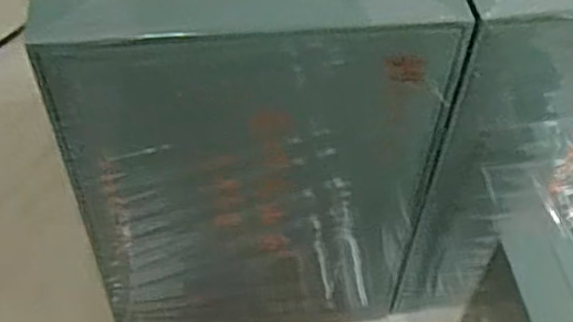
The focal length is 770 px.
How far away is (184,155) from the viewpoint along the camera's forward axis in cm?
48.4

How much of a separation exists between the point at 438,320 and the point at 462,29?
33.3 cm

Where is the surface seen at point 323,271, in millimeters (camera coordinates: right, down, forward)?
(34, 101, 701)

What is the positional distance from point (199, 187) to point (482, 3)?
212 millimetres

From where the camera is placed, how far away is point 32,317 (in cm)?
66.2

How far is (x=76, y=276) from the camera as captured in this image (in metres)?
0.697

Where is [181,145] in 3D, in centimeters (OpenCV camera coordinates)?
(-6.5, -0.9, 48.0)

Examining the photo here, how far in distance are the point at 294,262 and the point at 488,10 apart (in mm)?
341

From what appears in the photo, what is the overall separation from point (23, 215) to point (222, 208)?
291mm

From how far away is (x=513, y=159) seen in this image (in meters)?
0.512

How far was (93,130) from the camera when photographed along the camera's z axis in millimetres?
451

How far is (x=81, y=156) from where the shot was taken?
18.44 inches

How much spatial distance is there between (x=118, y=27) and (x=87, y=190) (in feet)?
0.457

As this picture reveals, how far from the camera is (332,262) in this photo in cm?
70.3

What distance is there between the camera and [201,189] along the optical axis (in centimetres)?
50.9

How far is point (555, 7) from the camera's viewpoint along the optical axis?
0.425 m

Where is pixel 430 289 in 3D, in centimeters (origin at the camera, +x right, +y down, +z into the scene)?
(12.4, 11.0, 65.5)
